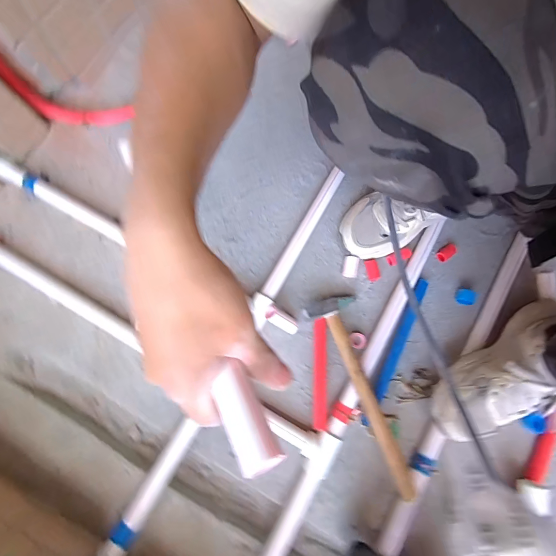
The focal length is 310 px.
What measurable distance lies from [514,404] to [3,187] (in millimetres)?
901

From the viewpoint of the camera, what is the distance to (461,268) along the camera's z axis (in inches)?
22.57

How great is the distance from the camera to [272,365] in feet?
0.731

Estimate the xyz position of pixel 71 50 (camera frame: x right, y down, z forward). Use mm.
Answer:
(-352, -388, 533)

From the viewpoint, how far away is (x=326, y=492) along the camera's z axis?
1.632 feet

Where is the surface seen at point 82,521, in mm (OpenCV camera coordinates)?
(-287, 357, 459)

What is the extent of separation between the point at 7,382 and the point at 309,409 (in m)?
0.498

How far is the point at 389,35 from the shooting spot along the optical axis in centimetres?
14.3

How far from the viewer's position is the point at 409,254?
56.4 cm

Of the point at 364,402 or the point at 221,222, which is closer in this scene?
the point at 364,402

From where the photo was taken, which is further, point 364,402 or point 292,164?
point 292,164

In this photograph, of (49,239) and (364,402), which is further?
(49,239)

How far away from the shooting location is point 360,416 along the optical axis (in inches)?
20.26

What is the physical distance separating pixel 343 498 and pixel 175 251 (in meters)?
0.510

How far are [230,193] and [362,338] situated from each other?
35.2 cm

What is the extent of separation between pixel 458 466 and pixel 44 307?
76.4 cm

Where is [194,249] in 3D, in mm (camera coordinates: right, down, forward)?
(-49, -17, 183)

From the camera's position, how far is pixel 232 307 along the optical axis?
19.0 cm

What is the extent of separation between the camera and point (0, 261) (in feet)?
1.681

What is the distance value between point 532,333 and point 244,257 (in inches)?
17.93

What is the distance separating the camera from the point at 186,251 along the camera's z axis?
180 millimetres
